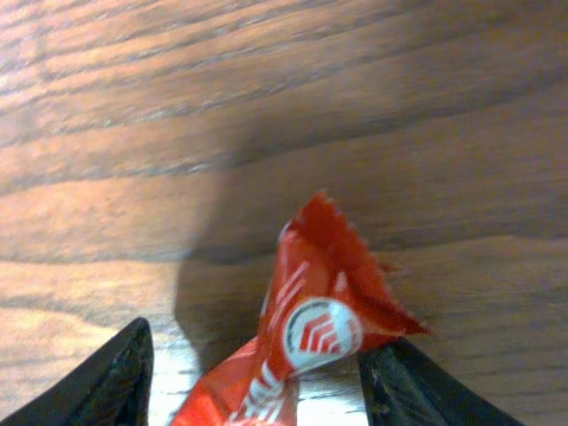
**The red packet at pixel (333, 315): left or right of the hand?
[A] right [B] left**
[A]

